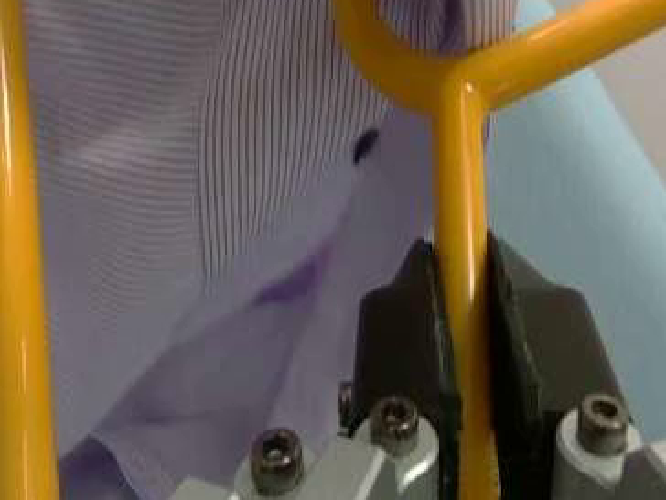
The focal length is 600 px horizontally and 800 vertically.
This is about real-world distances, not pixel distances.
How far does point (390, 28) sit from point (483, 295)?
0.182ft

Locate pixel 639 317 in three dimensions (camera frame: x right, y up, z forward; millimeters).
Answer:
(237, -39, 433)

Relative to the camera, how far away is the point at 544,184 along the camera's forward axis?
46.6 centimetres

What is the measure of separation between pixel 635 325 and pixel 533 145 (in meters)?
0.134

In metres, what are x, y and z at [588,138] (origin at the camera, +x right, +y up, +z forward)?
(0.207, 0.068, 0.463)

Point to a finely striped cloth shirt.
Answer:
[218, 119]

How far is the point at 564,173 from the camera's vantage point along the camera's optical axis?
46.1cm

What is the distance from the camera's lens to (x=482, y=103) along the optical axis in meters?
0.126

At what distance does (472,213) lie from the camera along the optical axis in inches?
4.66

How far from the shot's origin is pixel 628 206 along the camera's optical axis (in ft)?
1.470

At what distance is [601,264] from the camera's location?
445 mm

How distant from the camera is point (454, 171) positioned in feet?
0.398

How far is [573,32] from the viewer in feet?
0.416
